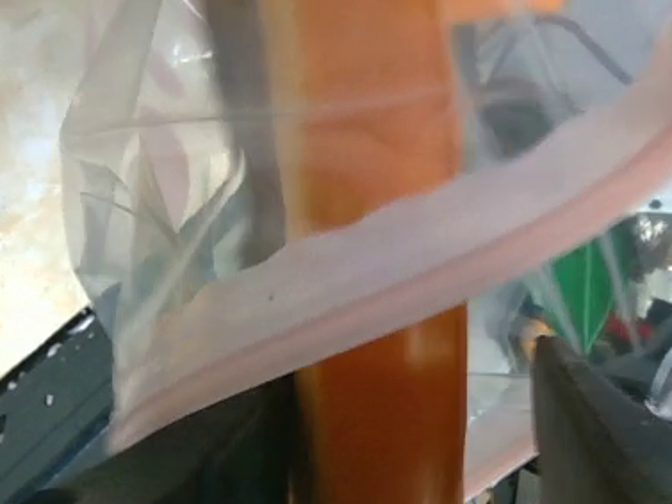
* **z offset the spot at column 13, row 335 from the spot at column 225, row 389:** 0.247 metres
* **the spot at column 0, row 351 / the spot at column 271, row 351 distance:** 0.282 metres
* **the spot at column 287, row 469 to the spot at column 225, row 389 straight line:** 0.017 metres
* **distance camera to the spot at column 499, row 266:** 0.110 metres
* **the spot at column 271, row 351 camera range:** 0.118 metres
